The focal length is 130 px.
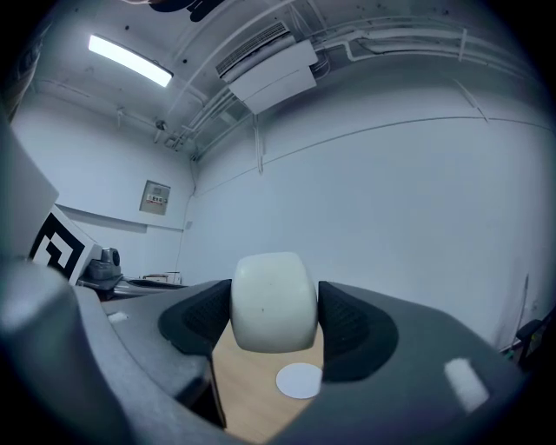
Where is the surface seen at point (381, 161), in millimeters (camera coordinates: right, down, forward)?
(726, -411, 735)

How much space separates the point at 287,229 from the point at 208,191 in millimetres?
1481

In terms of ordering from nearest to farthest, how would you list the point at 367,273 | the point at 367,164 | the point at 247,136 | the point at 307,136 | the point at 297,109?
the point at 367,273 < the point at 367,164 < the point at 307,136 < the point at 297,109 < the point at 247,136

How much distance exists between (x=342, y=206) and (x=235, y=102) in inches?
74.38

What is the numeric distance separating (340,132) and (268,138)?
2.620ft

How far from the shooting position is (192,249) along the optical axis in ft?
6.070

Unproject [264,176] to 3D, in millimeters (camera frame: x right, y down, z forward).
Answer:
(-132, -434, 1284)

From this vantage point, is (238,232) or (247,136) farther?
(247,136)

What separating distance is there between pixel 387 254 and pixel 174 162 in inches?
120.53

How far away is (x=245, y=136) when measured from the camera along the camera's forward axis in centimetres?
160.9

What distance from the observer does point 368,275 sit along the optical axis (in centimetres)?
68.0

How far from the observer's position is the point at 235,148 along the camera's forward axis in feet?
5.474

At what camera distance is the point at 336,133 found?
94.9cm

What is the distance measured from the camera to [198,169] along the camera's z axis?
224.0 cm

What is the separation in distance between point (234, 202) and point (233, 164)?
1.839ft

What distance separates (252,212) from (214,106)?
4.941 feet

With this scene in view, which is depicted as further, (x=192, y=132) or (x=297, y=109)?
(x=192, y=132)

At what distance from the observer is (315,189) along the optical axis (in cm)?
97.4

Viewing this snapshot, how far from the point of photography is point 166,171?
1786 mm

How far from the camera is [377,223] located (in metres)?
0.708

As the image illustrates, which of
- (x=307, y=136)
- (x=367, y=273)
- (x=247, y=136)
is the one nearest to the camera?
(x=367, y=273)

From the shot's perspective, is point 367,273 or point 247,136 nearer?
point 367,273

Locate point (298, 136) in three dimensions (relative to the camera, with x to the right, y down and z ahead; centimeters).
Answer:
(20.3, -82.6, 116.0)
